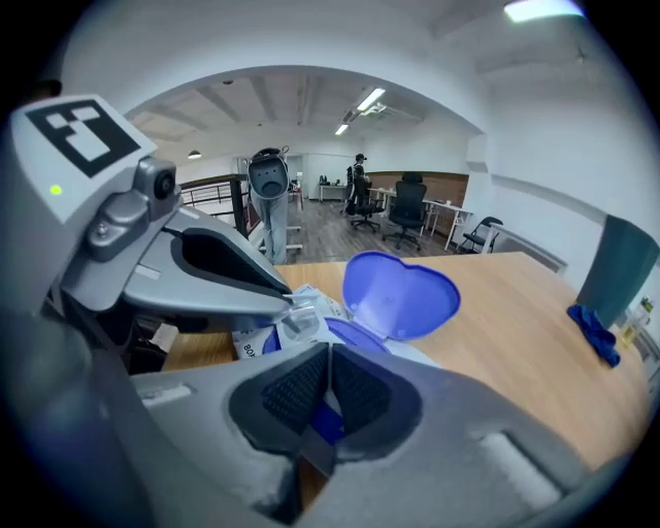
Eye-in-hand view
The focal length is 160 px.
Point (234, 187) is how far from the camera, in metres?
1.39
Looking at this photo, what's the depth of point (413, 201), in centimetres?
226
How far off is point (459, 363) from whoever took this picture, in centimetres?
12
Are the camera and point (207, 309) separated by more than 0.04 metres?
Yes.
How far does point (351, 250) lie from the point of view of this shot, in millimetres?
2164
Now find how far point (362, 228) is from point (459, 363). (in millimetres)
3145
